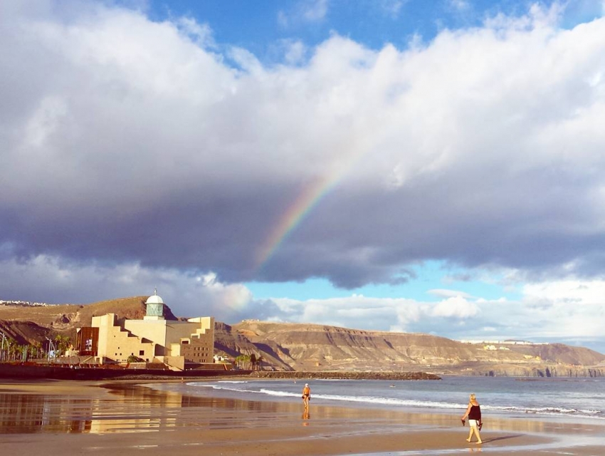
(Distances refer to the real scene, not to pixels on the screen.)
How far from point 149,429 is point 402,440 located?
9823mm

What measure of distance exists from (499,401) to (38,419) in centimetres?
4945

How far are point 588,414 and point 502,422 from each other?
14.4 metres

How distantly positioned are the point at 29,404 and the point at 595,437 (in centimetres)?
3029

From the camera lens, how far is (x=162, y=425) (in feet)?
84.7

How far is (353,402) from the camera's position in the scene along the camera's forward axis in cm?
5112

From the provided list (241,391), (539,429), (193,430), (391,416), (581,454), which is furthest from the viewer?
(241,391)

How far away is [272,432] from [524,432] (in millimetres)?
11558

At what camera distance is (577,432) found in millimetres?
27750

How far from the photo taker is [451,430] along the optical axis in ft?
89.4

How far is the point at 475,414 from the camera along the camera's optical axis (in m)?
22.8

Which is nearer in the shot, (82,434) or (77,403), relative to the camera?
(82,434)

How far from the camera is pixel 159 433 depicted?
23.0 meters

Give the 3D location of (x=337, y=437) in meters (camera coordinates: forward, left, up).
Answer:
(23.36, -1.32, -7.98)

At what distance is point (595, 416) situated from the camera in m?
41.2

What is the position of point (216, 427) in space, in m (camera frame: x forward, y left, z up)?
(25.58, 3.59, -8.35)

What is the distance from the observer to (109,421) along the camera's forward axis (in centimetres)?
2698

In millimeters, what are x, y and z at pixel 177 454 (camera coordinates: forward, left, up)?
(18016, 3678, -6654)

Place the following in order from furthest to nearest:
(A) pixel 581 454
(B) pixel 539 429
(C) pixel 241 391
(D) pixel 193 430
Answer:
(C) pixel 241 391 → (B) pixel 539 429 → (D) pixel 193 430 → (A) pixel 581 454

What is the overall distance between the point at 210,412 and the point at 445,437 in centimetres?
1424

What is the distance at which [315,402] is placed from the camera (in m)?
51.9

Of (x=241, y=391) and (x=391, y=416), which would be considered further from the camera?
(x=241, y=391)

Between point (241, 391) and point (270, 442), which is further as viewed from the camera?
point (241, 391)
